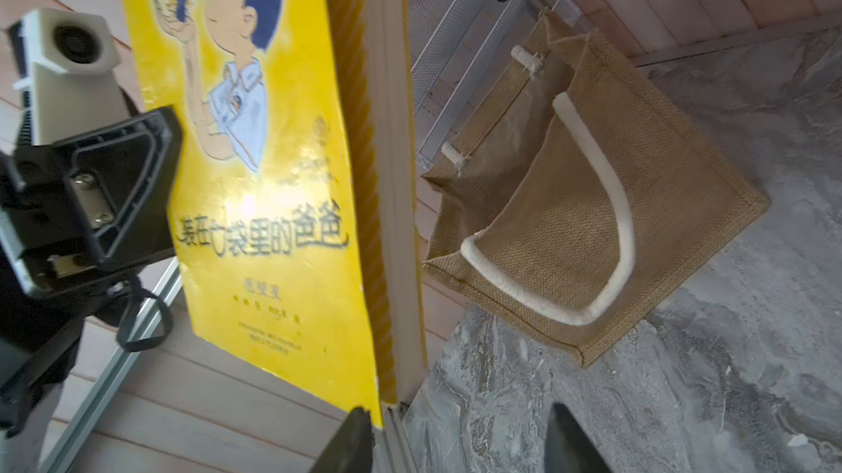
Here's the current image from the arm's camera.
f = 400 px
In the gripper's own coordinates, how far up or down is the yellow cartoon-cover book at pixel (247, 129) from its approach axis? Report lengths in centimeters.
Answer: 4.3 up
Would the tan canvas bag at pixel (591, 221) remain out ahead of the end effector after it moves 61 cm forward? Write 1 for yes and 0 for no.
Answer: 0
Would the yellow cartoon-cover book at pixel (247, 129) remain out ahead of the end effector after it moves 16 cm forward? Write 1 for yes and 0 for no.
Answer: 0
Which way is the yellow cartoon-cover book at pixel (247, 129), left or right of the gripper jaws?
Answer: left
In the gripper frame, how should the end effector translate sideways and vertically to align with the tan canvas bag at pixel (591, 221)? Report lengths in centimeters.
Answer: 11.9 right, 9.2 down
